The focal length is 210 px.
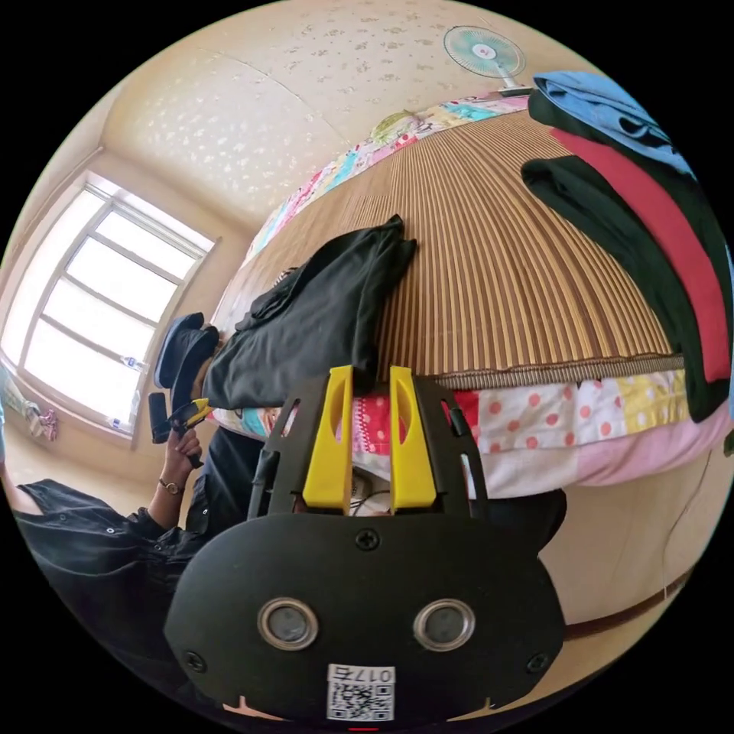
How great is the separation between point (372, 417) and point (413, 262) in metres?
0.22

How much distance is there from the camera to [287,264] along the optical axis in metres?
0.63

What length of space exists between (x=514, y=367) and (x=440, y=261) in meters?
0.17

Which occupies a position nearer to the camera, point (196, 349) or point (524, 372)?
point (524, 372)

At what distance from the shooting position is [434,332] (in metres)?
0.22

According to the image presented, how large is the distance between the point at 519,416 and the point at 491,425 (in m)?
0.03

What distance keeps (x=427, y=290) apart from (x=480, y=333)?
93 millimetres

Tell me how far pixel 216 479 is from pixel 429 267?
2.480ft

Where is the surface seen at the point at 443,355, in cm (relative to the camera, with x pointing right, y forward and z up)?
(7.5, 20.3, 1.9)

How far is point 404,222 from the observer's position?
33.8 centimetres

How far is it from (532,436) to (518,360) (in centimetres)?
6.5

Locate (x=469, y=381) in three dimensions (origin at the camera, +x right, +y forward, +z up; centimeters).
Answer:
(9.2, 18.0, -0.6)

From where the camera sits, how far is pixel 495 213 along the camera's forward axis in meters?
0.22

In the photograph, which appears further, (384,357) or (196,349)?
(196,349)

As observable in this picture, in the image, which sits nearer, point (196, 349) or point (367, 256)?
point (367, 256)

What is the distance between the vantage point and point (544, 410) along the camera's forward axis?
13.7cm

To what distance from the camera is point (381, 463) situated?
9.67 inches

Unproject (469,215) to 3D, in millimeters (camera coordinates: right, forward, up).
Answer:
(155, 250, 240)

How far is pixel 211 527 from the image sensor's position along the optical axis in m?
0.38

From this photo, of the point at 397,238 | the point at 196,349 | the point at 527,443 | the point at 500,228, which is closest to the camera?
the point at 527,443

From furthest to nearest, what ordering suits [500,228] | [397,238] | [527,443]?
[397,238]
[500,228]
[527,443]

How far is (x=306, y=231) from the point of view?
678 mm

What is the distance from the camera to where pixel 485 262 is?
0.21 metres
